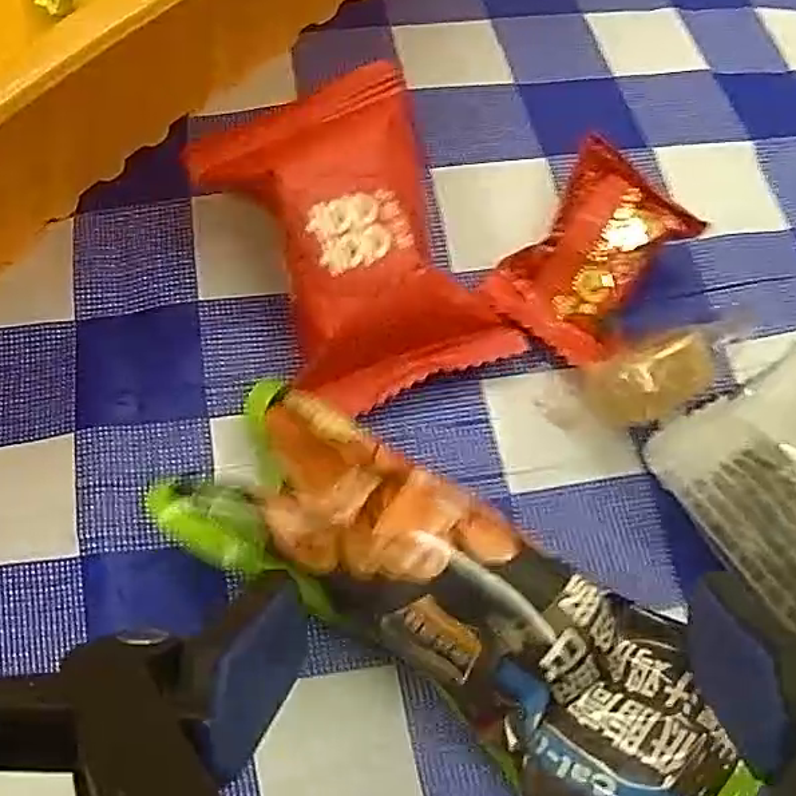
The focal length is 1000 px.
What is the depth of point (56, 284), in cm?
20.1
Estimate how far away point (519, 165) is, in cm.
23.4
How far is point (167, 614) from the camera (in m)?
0.168
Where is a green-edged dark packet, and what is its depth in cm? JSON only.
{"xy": [570, 681], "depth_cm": 15.3}
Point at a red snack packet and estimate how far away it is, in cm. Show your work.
Pixel: (332, 162)
Edges: (286, 105), (414, 383)
Span in pixels = sqrt((414 - 286)^2 + (383 - 105)^2) = 306 px
True span: about 6.1 cm
Distance from the camera = focal length * true span / span in pixels = 1000 * 6.1 / 306 = 19.9 cm
